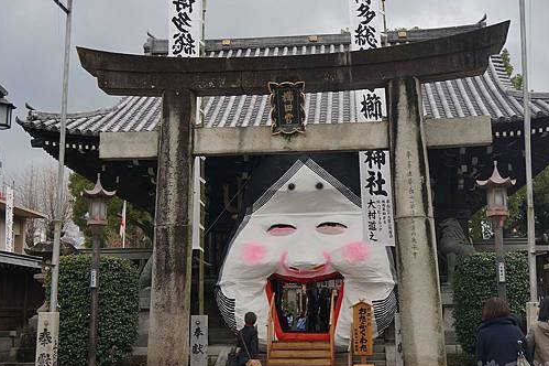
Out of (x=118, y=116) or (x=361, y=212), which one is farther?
(x=118, y=116)

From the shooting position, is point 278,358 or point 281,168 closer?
point 278,358

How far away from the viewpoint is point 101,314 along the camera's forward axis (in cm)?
1349

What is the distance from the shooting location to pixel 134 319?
551 inches

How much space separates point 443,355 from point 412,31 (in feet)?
42.8

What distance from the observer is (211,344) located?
15437 mm

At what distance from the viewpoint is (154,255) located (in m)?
11.5

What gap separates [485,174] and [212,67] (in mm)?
8351

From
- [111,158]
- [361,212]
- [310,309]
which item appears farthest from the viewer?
[310,309]

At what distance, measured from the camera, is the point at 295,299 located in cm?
3136

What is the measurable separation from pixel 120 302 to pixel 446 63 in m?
8.35

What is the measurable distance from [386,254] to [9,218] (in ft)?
69.0

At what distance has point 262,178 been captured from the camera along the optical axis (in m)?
16.4

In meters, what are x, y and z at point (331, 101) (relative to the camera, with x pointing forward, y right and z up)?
(18.82, 1.71, 2.42)

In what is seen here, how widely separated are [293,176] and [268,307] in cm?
346

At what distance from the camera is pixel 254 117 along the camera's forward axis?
715 inches

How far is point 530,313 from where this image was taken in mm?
10898

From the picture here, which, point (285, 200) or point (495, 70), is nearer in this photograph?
point (285, 200)

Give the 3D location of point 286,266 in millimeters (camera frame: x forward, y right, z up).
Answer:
(13704, 265, -1816)

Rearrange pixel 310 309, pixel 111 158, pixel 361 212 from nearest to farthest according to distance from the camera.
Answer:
pixel 111 158, pixel 361 212, pixel 310 309

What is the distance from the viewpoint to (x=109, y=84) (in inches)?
478

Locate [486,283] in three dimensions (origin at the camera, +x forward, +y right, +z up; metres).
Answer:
(12.91, 4.40, -2.08)

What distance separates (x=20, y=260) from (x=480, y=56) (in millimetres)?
14350
